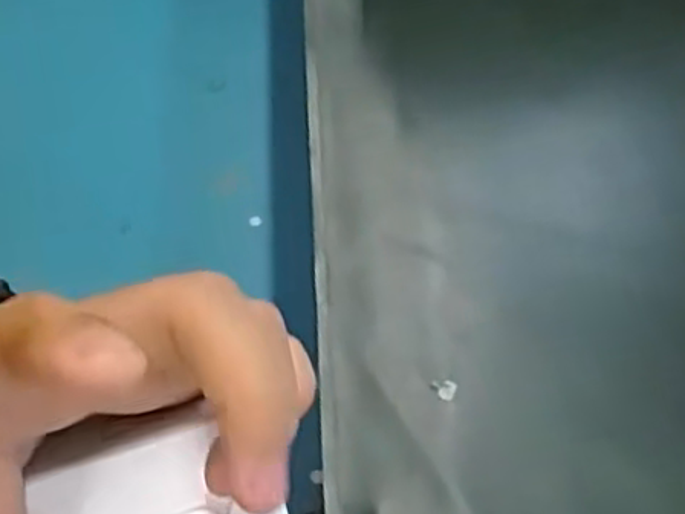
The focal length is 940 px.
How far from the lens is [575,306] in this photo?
37.2 centimetres

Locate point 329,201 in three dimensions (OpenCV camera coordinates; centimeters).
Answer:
(-0.6, -2.3, 38.9)

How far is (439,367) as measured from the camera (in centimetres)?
36.2

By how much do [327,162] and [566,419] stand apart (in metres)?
0.14

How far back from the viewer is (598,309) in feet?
1.22

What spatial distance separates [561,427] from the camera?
35.0cm

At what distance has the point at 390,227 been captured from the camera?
0.39m

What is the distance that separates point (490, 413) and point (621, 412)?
47mm

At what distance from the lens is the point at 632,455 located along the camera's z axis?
1.132ft

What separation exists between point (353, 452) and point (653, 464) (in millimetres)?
105

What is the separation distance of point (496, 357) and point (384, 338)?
0.04 meters

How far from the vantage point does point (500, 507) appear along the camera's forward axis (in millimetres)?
337

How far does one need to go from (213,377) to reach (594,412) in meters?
0.21

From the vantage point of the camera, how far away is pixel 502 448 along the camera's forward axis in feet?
1.14

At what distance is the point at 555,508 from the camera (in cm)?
33.7

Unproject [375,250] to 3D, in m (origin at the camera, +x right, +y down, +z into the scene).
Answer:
(0.013, -0.003, 0.382)

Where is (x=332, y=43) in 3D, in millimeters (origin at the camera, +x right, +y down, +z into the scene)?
(-5, -99, 430)

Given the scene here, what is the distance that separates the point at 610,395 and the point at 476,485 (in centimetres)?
6.1

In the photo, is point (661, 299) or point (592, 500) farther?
point (661, 299)
